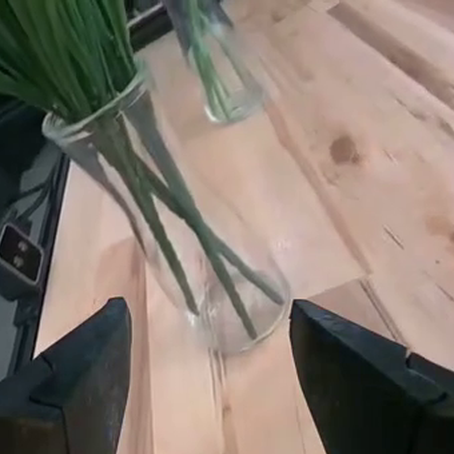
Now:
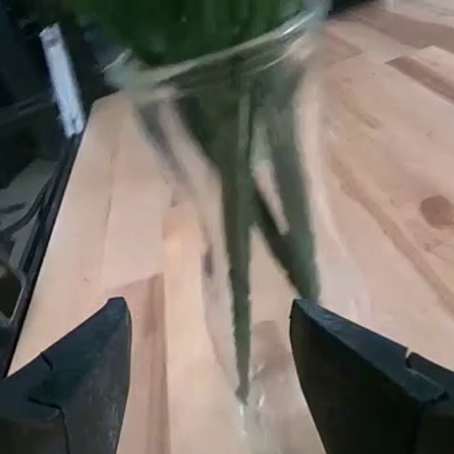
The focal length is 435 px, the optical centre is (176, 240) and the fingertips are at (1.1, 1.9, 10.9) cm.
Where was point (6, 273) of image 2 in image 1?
[27, 246]
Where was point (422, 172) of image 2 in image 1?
[337, 117]
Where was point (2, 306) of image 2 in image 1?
[28, 273]
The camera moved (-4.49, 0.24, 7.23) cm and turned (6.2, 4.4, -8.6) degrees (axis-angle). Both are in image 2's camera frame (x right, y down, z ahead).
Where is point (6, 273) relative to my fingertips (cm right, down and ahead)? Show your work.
Match in image 1: (27, 246)
Lens distortion: small
With the camera's turn undone = (27, 246) rotated by (-6.2, -4.4, 8.6) degrees = (-15, 268)
Shift in x = -15 - 6 = -21 px
Pixels from centre = -15 - 176 = -191 px
Depth = (focal length · move right - pixels from centre · move ahead) / shift = (435 · (-4.49) - (-191) · 7.23) / (-21) = (-1953.15 - (-1380.93)) / (-21) = -572.22 / (-21) = 27.2 cm
Right of the camera = (x - centre x) · depth / focal length = (6 - 176) · 27.2 / 435 = -10.6 cm
Down from the camera = (y - centre y) · depth / focal length = (273 - 240) · 27.2 / 435 = 2.1 cm
From the fingertips = (right, down, depth) - fingertips = (-10.6, 2.1, 27.2) - (1.1, 1.9, 10.9) = (-11.7, 0.2, 16.3) cm
Is that point where the fingertips would close? no
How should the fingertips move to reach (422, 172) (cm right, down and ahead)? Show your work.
Match in image 1: (337, 117)
Lens distortion: small
With the camera's turn undone = (337, 117) rotated by (-6.2, -4.4, 8.6) degrees = (309, 190)
Shift in x = 309 - 422 = -113 px
Pixels from centre = 309 - 176 = 133 px
Depth = (focal length · move right - pixels from centre · move ahead) / shift = (435 · (-4.49) - 133 · 7.23) / (-113) = (-1953.15 - 961.59) / (-113) = -2914.74 / (-113) = 25.8 cm
Right of the camera = (x - centre x) · depth / focal length = (422 - 176) · 25.8 / 435 = 14.6 cm
Down from the camera = (y - centre y) · depth / focal length = (172 - 240) · 25.8 / 435 = -4.0 cm
From the fingertips = (right, down, depth) - fingertips = (14.6, -4.0, 25.8) - (1.1, 1.9, 10.9) = (13.5, -5.9, 14.9) cm
Is that point where the fingertips would close? no
